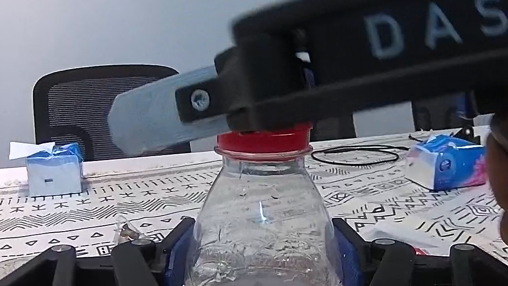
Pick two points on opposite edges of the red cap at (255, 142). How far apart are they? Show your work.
Physical span ≈ 2.7 cm
Edges: (217, 146), (309, 137)
Span in the image = √((309 − 217)² + (146 − 137)²) = 92 px
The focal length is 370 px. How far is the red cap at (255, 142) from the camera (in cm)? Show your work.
Depth = focal length × physical span / span in the image = 370 × 2.7 / 92 = 10.9 cm
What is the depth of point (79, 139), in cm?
93.3
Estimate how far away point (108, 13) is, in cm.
146.7
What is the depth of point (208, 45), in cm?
166.6
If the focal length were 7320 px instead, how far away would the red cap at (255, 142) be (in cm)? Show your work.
Depth = focal length × physical span / span in the image = 7320 × 2.7 / 92 = 214.8 cm
